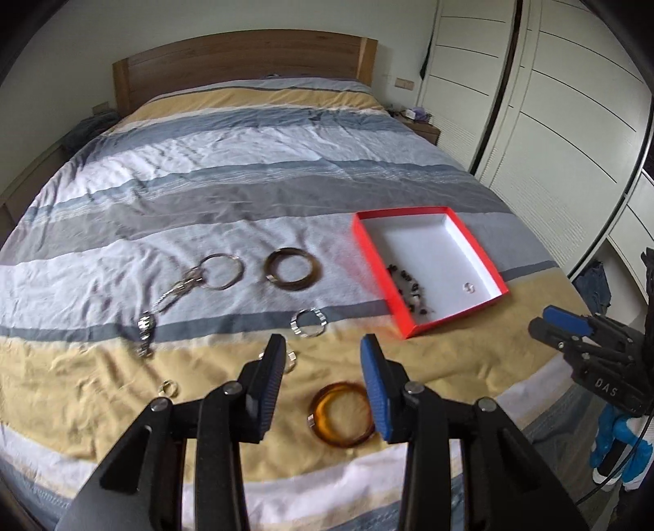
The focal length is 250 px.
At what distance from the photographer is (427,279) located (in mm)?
367

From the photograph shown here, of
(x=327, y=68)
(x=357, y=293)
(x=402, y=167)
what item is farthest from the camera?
(x=327, y=68)

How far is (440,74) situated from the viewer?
4.234 feet

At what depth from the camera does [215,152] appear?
0.612m

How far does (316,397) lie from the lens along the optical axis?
9.43 inches

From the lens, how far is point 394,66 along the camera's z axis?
4.533 ft

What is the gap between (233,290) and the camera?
318 millimetres

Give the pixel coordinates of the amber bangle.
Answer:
(343, 415)

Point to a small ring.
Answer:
[168,386]

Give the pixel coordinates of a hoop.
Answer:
(241, 271)

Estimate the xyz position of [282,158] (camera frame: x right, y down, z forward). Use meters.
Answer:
(-0.106, -0.302, 0.597)

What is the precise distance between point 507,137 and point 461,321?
4.601ft

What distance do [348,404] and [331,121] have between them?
1025 mm

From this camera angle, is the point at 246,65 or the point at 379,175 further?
the point at 246,65

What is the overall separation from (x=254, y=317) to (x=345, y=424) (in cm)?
16.2

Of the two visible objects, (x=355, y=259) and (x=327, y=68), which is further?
(x=327, y=68)

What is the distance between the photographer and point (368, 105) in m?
1.176

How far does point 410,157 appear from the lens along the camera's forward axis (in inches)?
28.53

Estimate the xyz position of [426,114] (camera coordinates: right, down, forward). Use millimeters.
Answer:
(792, -1236, 1534)

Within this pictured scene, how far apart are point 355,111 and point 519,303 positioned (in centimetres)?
116.5
